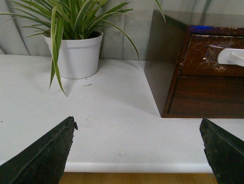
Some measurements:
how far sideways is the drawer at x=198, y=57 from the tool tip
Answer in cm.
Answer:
Right: 12.7 cm
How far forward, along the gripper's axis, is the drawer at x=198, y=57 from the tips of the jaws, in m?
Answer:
0.188 m
